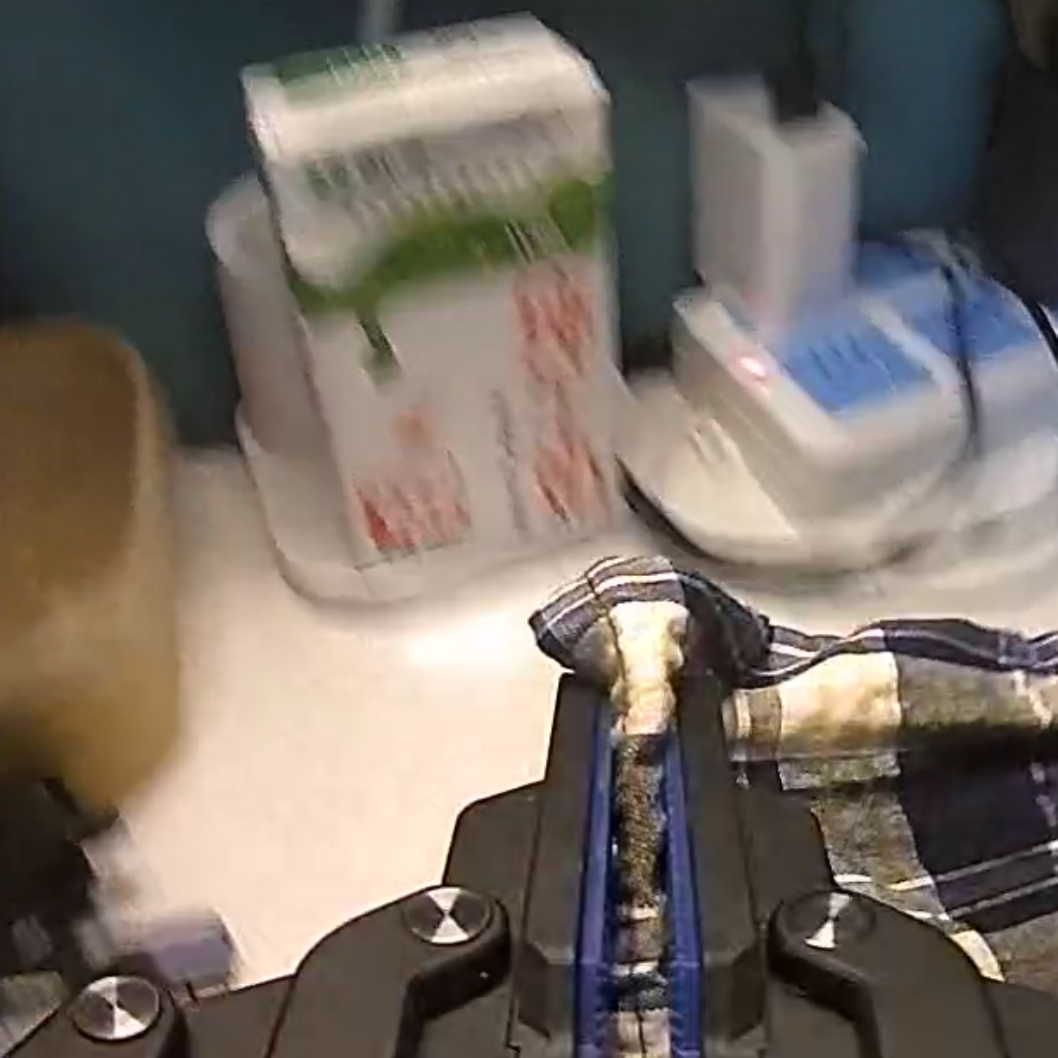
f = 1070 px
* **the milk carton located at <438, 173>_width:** 63 mm
